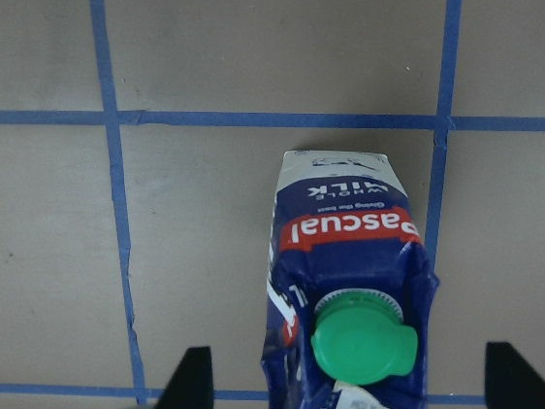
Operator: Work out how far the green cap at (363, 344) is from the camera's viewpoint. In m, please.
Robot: It's 0.150 m away.
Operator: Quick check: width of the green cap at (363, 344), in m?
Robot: Somewhere near 0.035 m.
